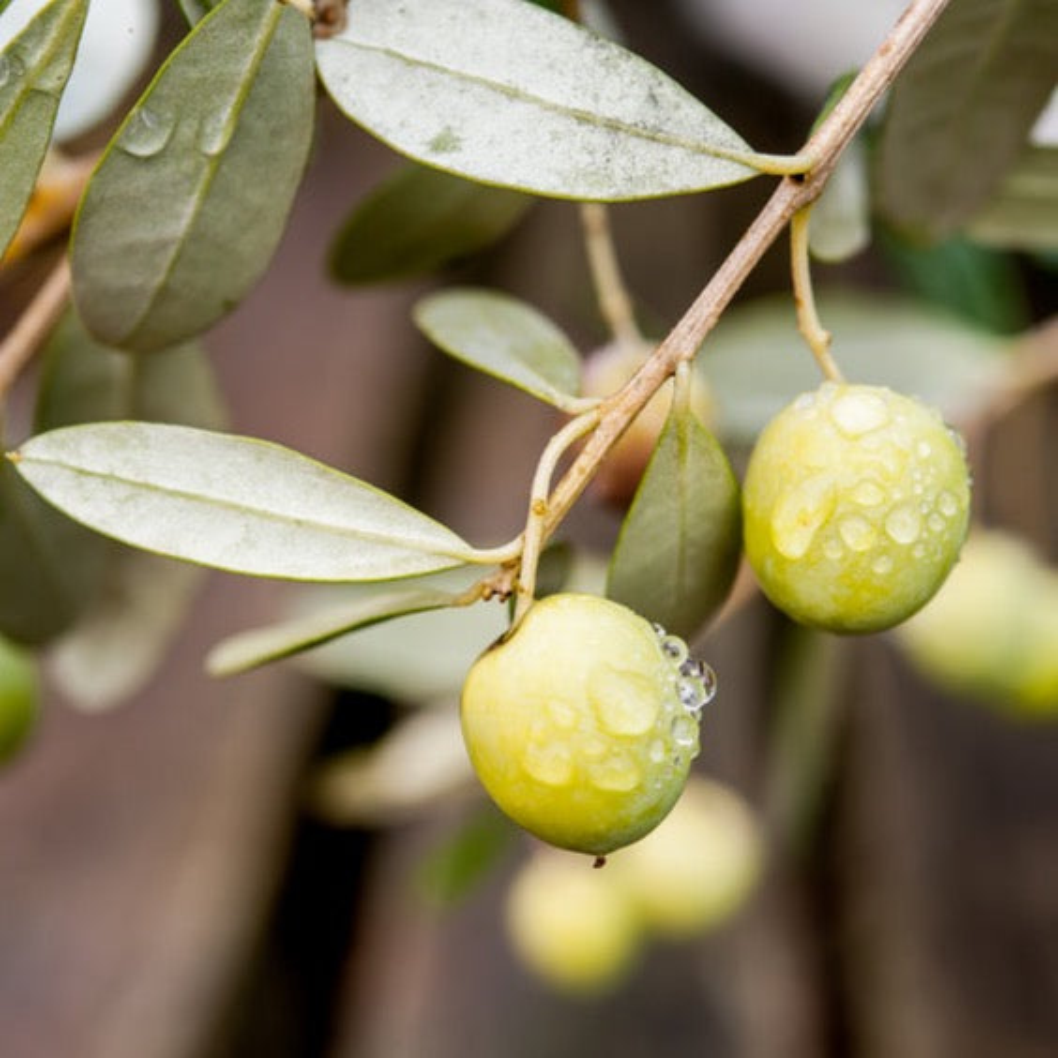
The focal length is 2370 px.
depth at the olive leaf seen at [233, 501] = 179 mm
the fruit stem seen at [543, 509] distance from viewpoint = 177 mm
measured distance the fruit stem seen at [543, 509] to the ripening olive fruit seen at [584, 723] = 17 mm
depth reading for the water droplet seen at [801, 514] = 180 mm
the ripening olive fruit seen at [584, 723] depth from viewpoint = 170 mm
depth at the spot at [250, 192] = 195 mm
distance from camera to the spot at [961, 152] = 220 mm
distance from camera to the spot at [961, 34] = 204 mm
